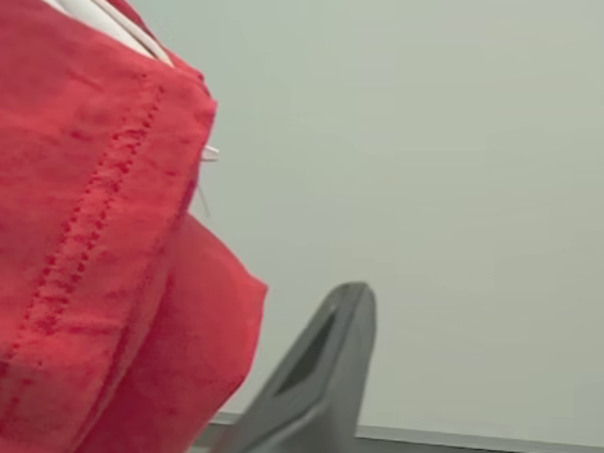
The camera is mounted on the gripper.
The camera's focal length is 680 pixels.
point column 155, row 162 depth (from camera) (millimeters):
165
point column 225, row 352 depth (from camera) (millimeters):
185
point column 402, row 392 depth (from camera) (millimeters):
929
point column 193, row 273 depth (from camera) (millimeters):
182
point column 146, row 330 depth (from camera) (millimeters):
170
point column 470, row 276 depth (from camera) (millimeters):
843
